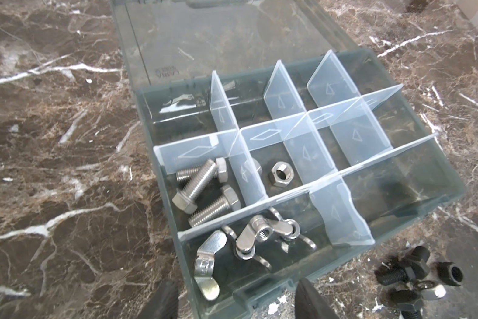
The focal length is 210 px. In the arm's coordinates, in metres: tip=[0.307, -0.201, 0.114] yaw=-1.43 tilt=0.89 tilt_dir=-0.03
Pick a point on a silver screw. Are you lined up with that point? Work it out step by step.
Silver screw: pixel (184, 199)
Spot straight below the gripper: (214, 280)
Offset right in the image ≈ -0.031 m
Offset up in the image ≈ 0.062 m
Image right, in the arm's axes = (cos(yaw), sin(yaw)) = (cos(-1.43), sin(-1.43)) = (0.140, -0.990)
Image up, in the arm's axes = (-sin(yaw), cos(yaw)) = (0.990, 0.140)
Move = offset right × image right + offset up × image up = -0.031 × (0.140, -0.990) + 0.062 × (0.990, 0.140) = (0.057, 0.039) m
New position = tip + move = (0.307, -0.201) + (0.057, 0.039) = (0.364, -0.162) m
Length of the move = √(0.057² + 0.039²) = 0.069 m
Lined up (within 0.02 m)? 0.069 ≥ 0.02, so no
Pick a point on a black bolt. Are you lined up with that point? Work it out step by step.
Black bolt: pixel (407, 299)
Spot straight below the gripper: (214, 280)
Offset right in the image ≈ 0.188 m
Offset up in the image ≈ -0.019 m
Image right, in the arm's axes = (cos(yaw), sin(yaw)) = (cos(-1.43), sin(-1.43)) = (0.140, -0.990)
Image up, in the arm's axes = (-sin(yaw), cos(yaw)) = (0.990, 0.140)
Move = offset right × image right + offset up × image up = 0.188 × (0.140, -0.990) + (-0.019) × (0.990, 0.140) = (0.008, -0.189) m
New position = tip + move = (0.307, -0.201) + (0.008, -0.189) = (0.315, -0.390) m
Length of the move = √(0.008² + (-0.189)²) = 0.189 m
Lined up (within 0.02 m)? 0.189 ≥ 0.02, so no
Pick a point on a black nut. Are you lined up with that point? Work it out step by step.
Black nut: pixel (449, 272)
Spot straight below the gripper: (214, 280)
Offset right in the image ≈ 0.258 m
Offset up in the image ≈ 0.003 m
Image right, in the arm's axes = (cos(yaw), sin(yaw)) = (cos(-1.43), sin(-1.43)) = (0.140, -0.990)
Image up, in the arm's axes = (-sin(yaw), cos(yaw)) = (0.990, 0.140)
Move = offset right × image right + offset up × image up = 0.258 × (0.140, -0.990) + 0.003 × (0.990, 0.140) = (0.039, -0.255) m
New position = tip + move = (0.307, -0.201) + (0.039, -0.255) = (0.346, -0.456) m
Length of the move = √(0.039² + (-0.255)²) = 0.258 m
Lined up (within 0.02 m)? 0.258 ≥ 0.02, so no
